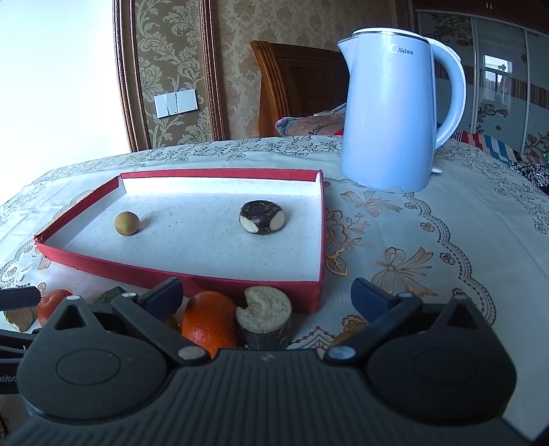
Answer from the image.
[request] Pixel (384, 264) and pixel (107, 313): which is further from the camera? Reply in plain English.
[reply] Pixel (384, 264) is farther.
[request] Can you estimate how far pixel (384, 264) is from pixel (390, 211)? Reply in plain English.
[reply] 9.7 centimetres or so.
[request] Straight-line distance, pixel (107, 313) to pixel (159, 127)? Reply in plain English.
[reply] It comes to 96.8 centimetres.
[request] depth from camera for pixel (390, 211)
Reply in plain English.
[reply] The depth is 28.1 centimetres.
